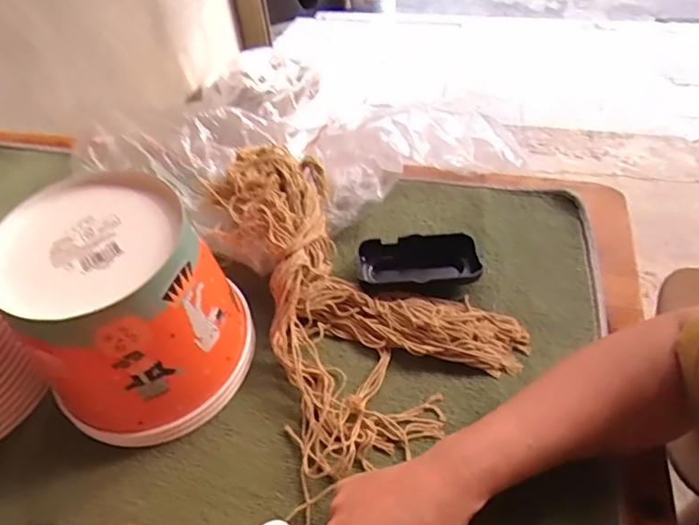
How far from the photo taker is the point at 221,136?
1.953 feet

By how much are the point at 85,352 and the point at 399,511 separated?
21.4cm

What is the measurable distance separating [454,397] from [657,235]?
4.002 feet

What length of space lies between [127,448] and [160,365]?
3.84 inches

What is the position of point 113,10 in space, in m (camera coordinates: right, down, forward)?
(-0.468, -0.501, 1.052)

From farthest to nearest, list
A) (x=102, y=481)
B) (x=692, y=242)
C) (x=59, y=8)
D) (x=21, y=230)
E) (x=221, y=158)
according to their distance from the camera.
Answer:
(x=692, y=242) → (x=59, y=8) → (x=221, y=158) → (x=102, y=481) → (x=21, y=230)

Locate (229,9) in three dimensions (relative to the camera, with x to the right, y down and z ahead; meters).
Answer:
(-0.337, -0.710, 1.494)

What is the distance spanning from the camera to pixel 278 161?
0.541m

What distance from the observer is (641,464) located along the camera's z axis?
1.256 feet

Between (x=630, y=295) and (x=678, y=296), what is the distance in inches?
16.27

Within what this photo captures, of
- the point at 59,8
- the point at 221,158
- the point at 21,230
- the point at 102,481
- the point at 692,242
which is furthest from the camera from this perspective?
the point at 692,242

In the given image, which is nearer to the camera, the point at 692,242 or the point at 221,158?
the point at 221,158

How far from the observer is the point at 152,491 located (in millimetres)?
394

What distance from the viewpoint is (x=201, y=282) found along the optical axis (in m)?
0.374

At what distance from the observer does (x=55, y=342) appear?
327 mm

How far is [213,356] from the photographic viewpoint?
40.3cm

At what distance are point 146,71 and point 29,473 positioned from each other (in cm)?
96.2

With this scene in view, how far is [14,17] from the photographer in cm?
82.0

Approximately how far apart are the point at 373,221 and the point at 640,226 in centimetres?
114.1

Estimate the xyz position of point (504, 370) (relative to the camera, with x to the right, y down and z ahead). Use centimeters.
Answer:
(12.5, 8.7, 43.8)

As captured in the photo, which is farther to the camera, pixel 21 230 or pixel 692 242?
pixel 692 242

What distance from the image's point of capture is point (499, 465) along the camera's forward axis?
0.336 m

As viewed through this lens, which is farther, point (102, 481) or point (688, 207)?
point (688, 207)
